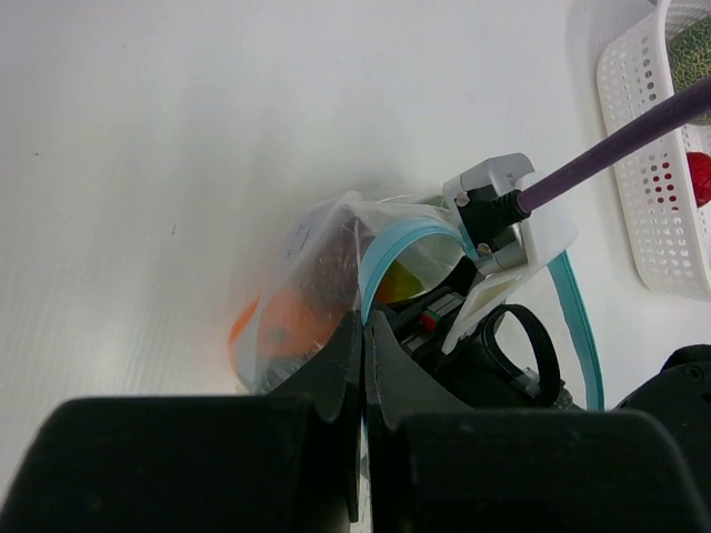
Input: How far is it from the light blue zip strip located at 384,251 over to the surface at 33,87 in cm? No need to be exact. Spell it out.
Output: Twenty-five centimetres
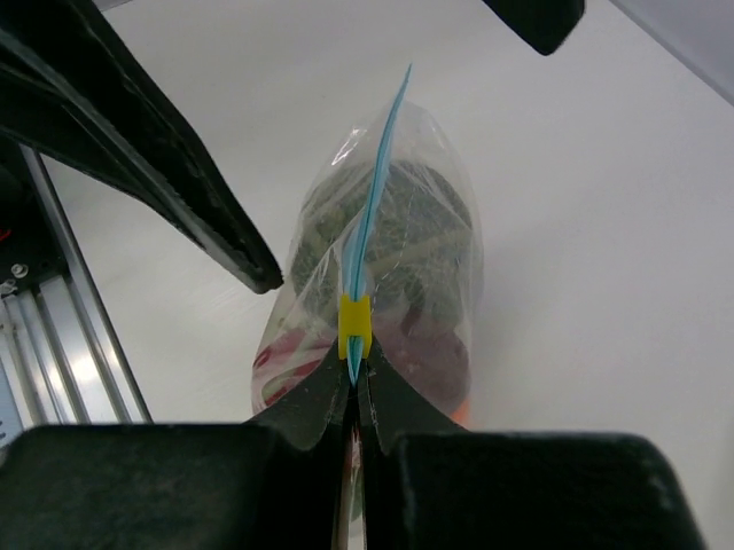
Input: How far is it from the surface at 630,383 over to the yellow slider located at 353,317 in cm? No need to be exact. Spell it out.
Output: Thirty-seven centimetres
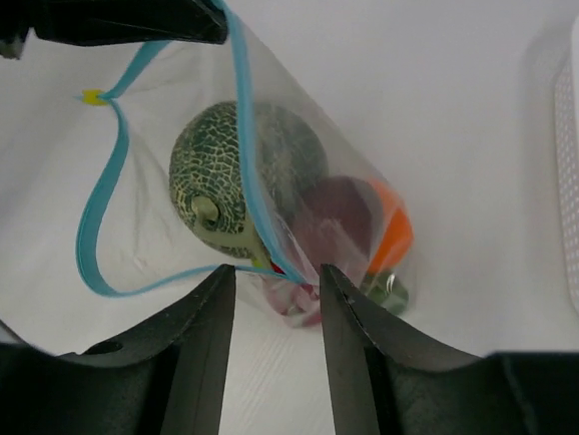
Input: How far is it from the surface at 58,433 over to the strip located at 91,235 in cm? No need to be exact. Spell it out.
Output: Forty-seven centimetres
